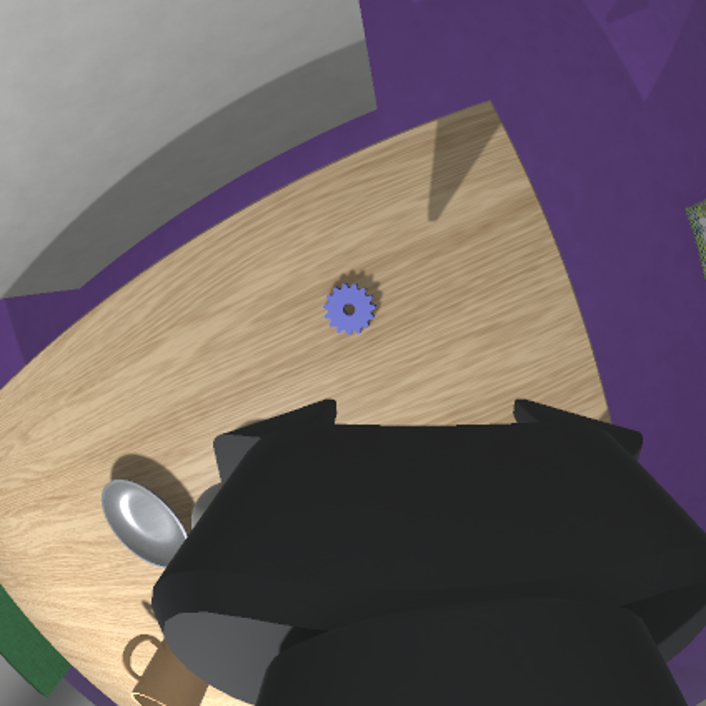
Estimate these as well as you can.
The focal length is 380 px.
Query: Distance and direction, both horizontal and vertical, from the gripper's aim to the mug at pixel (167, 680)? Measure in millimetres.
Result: 256 to the left / 353 down
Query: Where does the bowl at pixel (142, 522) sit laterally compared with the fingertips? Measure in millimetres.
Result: 245 to the left
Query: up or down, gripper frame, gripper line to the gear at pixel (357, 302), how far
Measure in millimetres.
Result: 34 up
